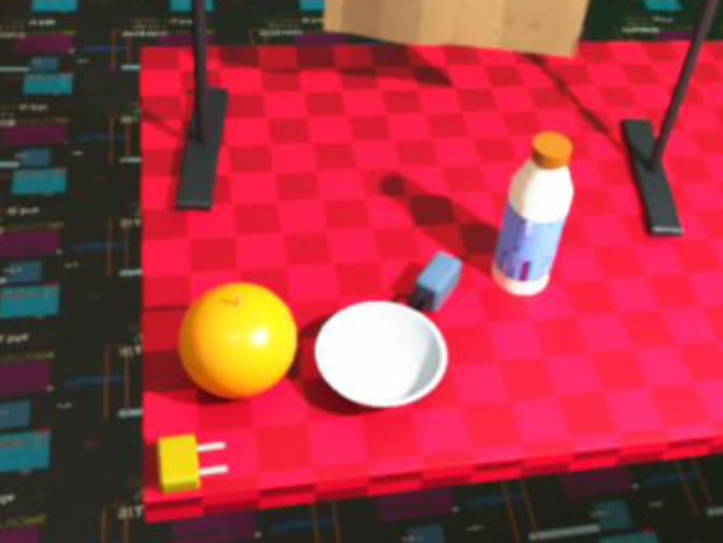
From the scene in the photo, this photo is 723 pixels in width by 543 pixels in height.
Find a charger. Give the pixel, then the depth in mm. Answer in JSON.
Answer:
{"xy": [183, 463], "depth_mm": 743}

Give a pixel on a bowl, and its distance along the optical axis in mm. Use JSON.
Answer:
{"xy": [380, 354], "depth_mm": 830}

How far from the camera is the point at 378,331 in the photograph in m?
0.837

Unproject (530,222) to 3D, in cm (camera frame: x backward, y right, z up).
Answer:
(-82.7, 13.2, 3.8)

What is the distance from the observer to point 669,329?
87.2 centimetres

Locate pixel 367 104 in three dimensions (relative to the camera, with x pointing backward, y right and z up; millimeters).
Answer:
(-1043, 5, 164)

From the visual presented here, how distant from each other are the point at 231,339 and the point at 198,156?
26.1 centimetres

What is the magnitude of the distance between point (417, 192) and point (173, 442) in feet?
1.088

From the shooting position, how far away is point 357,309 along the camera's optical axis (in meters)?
0.829

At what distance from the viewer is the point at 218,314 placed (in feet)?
2.477

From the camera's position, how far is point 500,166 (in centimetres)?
99.6

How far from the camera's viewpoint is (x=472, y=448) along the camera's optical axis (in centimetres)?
78.2

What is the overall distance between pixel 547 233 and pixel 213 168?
30.3cm

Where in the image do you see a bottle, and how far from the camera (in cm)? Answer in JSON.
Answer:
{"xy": [534, 217], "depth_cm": 82.2}

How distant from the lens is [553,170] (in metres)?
0.796

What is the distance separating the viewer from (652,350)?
2.807ft

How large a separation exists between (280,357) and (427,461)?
0.421ft
